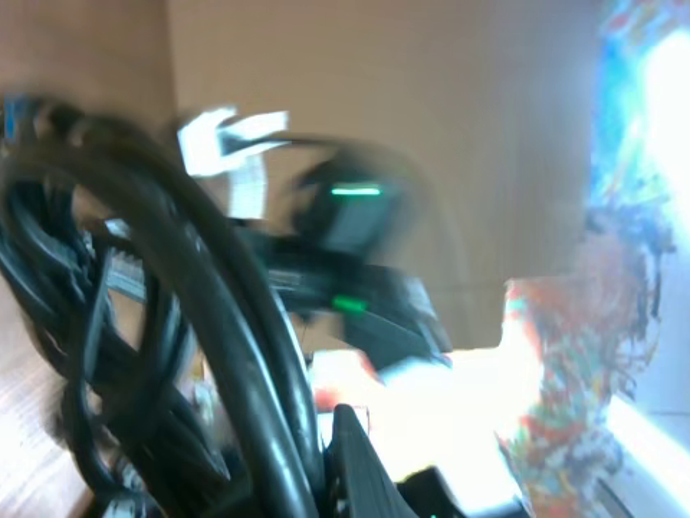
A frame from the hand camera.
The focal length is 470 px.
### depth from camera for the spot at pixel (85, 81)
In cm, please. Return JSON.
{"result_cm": 53.0}

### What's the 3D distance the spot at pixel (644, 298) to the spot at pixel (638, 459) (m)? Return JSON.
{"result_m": 1.057}

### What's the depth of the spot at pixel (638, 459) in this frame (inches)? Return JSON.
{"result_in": 123.1}

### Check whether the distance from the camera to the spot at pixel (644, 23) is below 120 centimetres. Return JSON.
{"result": false}

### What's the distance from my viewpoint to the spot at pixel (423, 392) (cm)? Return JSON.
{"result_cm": 38.7}

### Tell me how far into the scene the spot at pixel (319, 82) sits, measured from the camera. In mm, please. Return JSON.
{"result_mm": 875}

